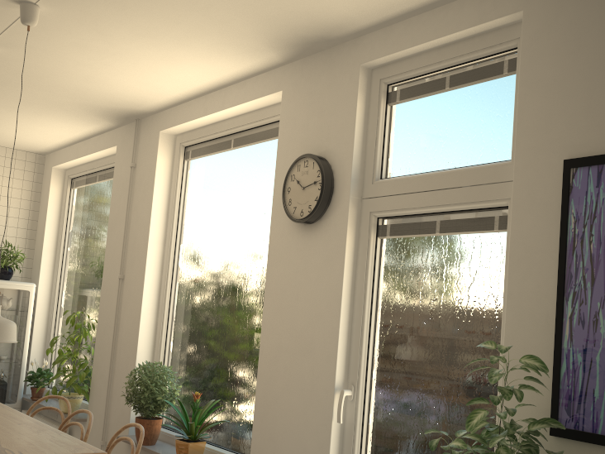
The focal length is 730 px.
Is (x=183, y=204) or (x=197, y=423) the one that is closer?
(x=197, y=423)

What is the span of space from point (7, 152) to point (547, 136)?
19.6 feet

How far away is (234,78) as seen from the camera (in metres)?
4.60

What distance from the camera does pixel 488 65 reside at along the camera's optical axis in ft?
10.5

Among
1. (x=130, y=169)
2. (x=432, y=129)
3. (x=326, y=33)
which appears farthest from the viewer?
(x=130, y=169)

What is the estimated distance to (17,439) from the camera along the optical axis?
356 centimetres

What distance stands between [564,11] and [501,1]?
333 millimetres

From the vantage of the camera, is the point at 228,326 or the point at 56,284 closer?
the point at 228,326

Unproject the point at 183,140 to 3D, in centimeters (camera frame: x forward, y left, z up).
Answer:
(549, 88, 63)

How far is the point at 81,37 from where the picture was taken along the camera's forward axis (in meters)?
4.15

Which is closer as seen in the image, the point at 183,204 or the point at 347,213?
the point at 347,213

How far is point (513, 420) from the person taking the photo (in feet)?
8.07

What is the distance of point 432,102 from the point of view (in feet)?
11.3

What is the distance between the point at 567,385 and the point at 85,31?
3.06m

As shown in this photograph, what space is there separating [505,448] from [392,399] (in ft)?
3.66

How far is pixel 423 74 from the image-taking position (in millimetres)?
3522

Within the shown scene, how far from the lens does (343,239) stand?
3.64 metres

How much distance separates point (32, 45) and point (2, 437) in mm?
2210

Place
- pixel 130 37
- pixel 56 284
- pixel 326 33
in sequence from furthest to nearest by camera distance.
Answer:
pixel 56 284 > pixel 130 37 > pixel 326 33

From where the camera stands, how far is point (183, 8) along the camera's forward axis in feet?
11.9

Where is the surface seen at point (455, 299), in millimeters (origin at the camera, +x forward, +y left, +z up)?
(3161, -668, -317)

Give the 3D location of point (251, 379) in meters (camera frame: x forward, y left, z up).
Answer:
(4.41, 0.31, -0.92)

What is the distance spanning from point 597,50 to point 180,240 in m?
3.44
